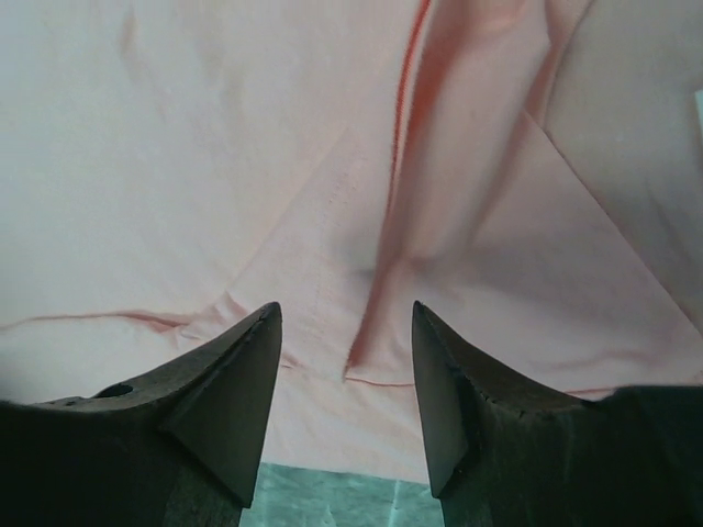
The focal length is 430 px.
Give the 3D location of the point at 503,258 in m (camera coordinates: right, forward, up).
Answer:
(0.053, 0.161, 0.001)

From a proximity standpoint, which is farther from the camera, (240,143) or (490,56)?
(240,143)

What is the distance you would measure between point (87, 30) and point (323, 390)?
0.682ft

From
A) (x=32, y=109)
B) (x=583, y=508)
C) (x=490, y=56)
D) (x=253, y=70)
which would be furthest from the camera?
(x=32, y=109)

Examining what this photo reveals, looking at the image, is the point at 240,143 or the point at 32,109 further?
the point at 32,109

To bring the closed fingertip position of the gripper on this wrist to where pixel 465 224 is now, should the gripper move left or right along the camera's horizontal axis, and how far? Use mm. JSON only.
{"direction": "right", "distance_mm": 45}

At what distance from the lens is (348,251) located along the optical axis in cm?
18.6

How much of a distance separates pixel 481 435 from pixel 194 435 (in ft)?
0.156

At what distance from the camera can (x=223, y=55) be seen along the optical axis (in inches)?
6.99

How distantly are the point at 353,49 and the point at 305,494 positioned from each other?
24.1 cm

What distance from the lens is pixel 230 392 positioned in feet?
0.305

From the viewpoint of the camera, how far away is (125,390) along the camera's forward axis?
77 millimetres

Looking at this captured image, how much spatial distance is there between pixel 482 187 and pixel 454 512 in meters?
0.107

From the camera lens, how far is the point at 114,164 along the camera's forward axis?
0.225 meters

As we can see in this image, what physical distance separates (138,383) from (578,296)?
141mm

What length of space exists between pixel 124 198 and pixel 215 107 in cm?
8.4

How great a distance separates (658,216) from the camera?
136 millimetres

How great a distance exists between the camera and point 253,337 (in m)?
0.112

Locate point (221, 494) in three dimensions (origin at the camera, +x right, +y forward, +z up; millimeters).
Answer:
(-28, 88, -48)

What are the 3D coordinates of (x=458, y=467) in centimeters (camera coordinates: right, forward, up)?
(1.7, 7.6, -3.7)

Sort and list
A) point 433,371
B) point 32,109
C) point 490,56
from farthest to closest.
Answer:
point 32,109
point 490,56
point 433,371

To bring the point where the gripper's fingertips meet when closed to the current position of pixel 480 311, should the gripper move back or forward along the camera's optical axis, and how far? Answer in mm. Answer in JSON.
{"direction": "forward", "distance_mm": 22}

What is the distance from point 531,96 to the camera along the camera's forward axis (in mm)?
139

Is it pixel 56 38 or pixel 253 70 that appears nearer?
pixel 253 70

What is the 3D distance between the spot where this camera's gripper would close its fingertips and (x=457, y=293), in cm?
5.0

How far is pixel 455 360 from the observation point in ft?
0.305

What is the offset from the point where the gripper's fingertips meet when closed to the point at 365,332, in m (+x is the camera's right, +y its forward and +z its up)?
(0.008, 0.048, -0.014)
